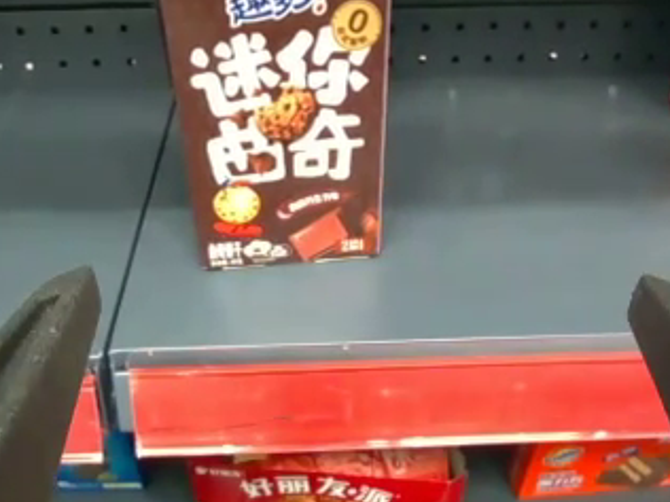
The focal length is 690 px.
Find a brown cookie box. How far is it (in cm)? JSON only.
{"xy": [274, 98], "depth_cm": 28.4}
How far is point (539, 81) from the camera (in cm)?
49.7
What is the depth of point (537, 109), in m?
0.46
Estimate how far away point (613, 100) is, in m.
0.47
